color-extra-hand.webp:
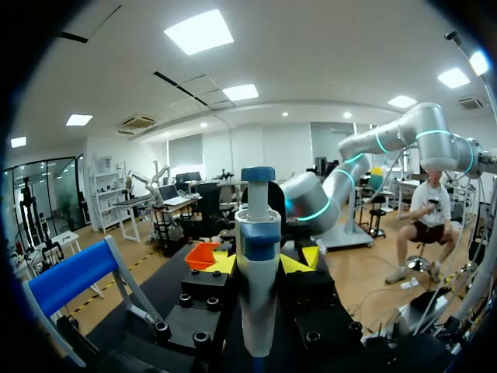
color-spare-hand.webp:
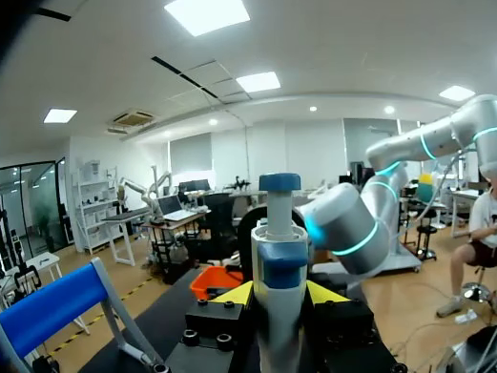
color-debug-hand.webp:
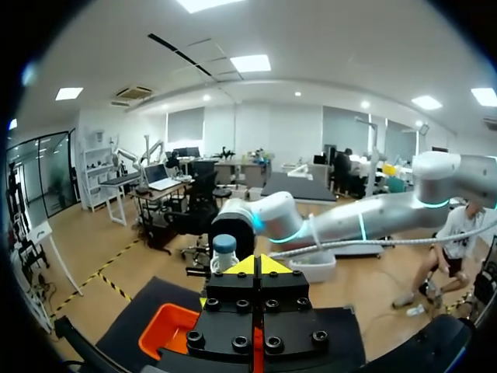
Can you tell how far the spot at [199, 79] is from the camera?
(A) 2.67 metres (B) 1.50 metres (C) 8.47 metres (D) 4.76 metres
(A) 2.67 metres

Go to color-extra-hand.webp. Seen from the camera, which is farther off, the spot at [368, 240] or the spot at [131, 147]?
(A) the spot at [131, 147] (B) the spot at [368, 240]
(A) the spot at [131, 147]

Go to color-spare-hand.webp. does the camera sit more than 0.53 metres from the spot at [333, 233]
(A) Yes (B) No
(B) No

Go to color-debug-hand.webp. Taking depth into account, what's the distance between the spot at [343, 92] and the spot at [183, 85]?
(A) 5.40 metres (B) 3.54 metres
(B) 3.54 metres

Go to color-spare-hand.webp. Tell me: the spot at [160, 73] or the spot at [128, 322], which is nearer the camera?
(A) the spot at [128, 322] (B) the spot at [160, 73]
(A) the spot at [128, 322]

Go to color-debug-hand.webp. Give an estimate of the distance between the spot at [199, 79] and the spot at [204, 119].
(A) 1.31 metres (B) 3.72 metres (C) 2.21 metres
(C) 2.21 metres

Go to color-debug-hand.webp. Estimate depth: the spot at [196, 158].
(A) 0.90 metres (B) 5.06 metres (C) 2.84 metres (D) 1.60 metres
(B) 5.06 metres

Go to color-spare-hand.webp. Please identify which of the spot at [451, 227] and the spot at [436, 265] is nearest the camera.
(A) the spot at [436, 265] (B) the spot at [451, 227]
(A) the spot at [436, 265]

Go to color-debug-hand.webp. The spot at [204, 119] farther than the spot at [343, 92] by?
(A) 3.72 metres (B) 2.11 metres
(B) 2.11 metres

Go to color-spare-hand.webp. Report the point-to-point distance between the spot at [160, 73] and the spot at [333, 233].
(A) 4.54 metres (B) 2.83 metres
(B) 2.83 metres

